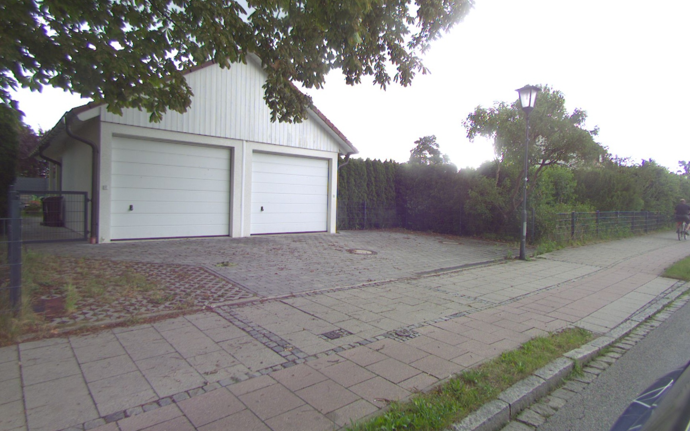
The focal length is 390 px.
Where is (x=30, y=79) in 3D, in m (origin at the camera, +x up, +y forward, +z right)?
(1.70, 4.93, -4.10)

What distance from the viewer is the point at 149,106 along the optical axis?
5.23 metres

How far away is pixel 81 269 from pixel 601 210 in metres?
18.3

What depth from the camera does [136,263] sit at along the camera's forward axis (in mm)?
6478

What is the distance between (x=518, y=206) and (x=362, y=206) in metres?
5.49

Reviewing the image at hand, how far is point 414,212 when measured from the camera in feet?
52.9

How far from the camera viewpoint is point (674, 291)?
7.07 meters

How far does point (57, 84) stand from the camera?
15.9 feet

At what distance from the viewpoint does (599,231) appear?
1481 cm

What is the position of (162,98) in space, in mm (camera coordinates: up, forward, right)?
(1521, 5177, -2457)

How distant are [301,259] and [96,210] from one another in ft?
14.9

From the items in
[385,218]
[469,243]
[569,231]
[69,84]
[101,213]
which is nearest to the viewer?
[69,84]

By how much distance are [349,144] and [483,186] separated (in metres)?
4.76

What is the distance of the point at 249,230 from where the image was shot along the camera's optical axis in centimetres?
1053

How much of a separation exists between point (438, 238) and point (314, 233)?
413 centimetres

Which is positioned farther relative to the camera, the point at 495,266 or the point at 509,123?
the point at 509,123

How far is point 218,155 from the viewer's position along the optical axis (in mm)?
10008

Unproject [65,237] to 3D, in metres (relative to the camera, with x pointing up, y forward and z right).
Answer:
(-0.49, 8.78, -6.40)

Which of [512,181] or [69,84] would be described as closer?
[69,84]

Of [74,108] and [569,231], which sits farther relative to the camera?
[569,231]

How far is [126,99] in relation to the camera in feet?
17.1

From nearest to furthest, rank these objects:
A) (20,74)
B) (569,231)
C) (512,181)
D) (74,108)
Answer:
(20,74) < (74,108) < (569,231) < (512,181)

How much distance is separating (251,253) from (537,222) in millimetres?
9757
